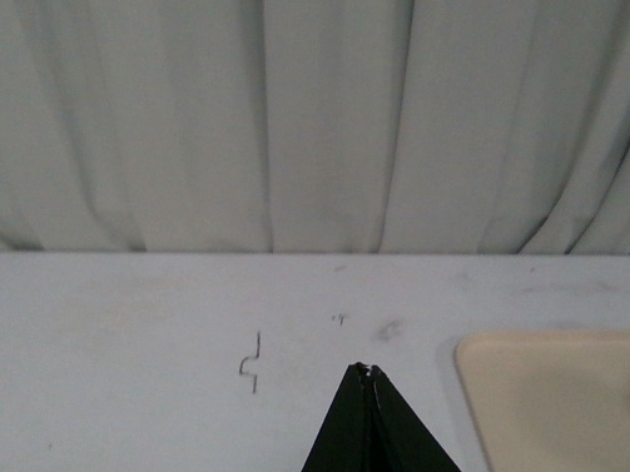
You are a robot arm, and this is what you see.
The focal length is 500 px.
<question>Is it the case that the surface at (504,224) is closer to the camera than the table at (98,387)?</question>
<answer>no</answer>
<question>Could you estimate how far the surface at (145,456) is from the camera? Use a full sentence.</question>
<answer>As far as I can tell, the surface at (145,456) is 13.5in from the camera.</answer>
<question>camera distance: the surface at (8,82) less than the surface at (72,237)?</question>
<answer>yes</answer>
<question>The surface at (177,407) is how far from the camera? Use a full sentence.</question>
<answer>Relative to the camera, the surface at (177,407) sits at a depth of 15.0in.</answer>
